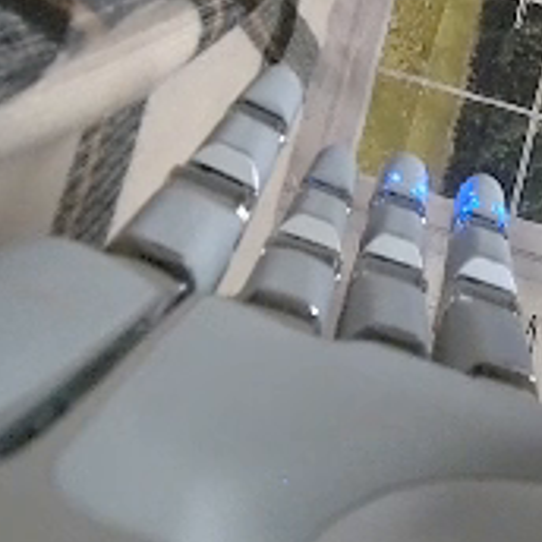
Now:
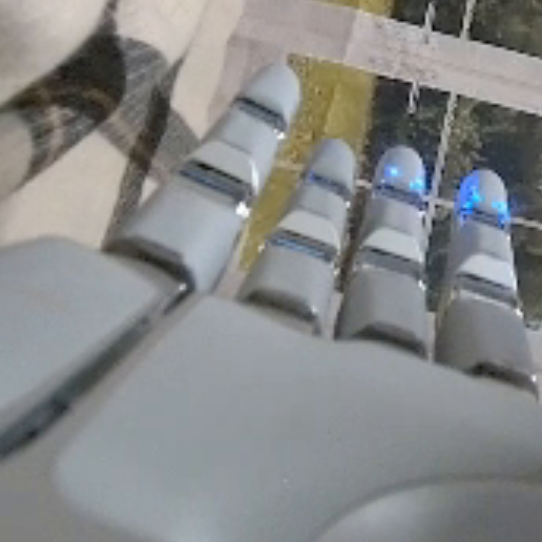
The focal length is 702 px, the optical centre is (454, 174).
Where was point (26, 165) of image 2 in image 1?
[196, 40]
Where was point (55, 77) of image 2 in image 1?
out of view
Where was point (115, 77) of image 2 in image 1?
out of view
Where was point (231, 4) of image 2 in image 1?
out of view
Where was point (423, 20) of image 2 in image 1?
out of view
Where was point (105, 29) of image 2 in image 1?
out of view
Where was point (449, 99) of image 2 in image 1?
out of view
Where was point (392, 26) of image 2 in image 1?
out of view
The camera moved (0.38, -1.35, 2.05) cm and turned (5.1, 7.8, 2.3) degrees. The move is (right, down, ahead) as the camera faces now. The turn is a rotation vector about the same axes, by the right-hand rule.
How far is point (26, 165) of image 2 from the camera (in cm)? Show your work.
Same point in image 1: (196, 40)
Lens distortion: small, but non-square pixels can throw off triangulation
Depth by eye: about 19.1 cm
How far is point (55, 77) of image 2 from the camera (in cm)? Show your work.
Same point in image 1: out of view, so can't triangulate
Depth by eye: about 21.3 cm
